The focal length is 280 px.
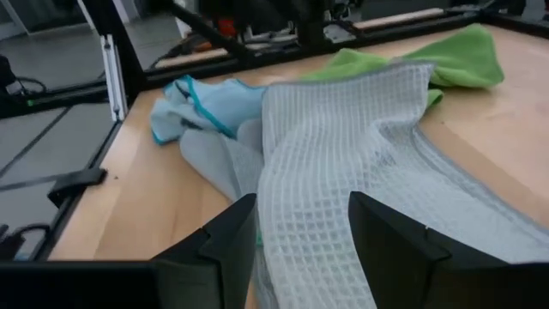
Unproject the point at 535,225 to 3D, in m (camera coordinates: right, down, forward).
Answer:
(0.192, 0.051, 0.203)

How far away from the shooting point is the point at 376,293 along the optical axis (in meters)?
0.084

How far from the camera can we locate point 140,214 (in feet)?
0.897

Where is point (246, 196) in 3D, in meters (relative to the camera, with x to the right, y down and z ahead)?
(-0.011, 0.015, 0.102)

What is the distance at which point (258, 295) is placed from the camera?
19.1 centimetres

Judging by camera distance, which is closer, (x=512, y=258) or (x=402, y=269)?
(x=402, y=269)

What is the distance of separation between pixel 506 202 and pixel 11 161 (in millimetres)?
2754

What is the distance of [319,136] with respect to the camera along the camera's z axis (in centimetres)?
27.6

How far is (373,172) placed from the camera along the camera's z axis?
0.740ft

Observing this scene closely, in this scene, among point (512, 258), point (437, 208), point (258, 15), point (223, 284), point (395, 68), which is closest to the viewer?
point (223, 284)

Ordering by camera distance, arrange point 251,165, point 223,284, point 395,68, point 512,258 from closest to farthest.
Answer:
1. point 223,284
2. point 512,258
3. point 251,165
4. point 395,68

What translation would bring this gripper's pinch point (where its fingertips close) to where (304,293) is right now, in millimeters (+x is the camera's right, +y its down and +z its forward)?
(7, 61, 52)

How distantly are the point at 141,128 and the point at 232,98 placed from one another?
0.528ft

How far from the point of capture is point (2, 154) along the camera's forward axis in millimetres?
2070

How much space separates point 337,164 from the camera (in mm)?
236

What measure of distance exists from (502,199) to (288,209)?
0.595ft

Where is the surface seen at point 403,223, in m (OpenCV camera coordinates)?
(0.036, 0.019, 0.078)

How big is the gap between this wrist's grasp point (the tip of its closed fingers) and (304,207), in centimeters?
9.0

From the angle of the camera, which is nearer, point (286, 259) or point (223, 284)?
point (223, 284)

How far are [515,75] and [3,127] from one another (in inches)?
119.94

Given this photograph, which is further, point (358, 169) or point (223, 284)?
point (358, 169)

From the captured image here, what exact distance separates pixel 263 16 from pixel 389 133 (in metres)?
0.159

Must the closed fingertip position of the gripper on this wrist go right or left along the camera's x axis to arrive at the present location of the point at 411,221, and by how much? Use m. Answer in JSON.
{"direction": "right", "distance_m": 0.028}

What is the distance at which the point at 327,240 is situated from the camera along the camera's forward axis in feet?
0.595

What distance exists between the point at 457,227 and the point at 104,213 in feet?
1.018

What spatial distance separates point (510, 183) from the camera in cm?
24.0

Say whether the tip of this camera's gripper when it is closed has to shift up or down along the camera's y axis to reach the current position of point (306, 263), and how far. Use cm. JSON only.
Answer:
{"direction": "down", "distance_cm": 4.9}
